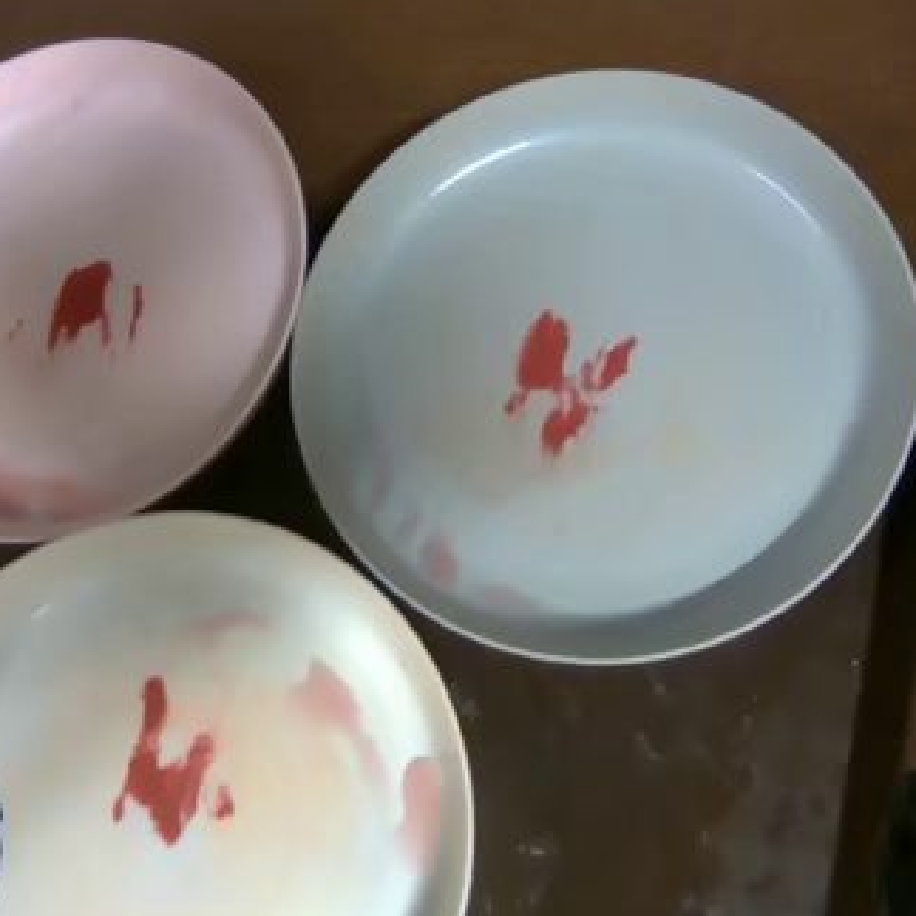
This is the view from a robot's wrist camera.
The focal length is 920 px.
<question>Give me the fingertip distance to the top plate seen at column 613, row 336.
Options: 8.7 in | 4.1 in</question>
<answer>8.7 in</answer>
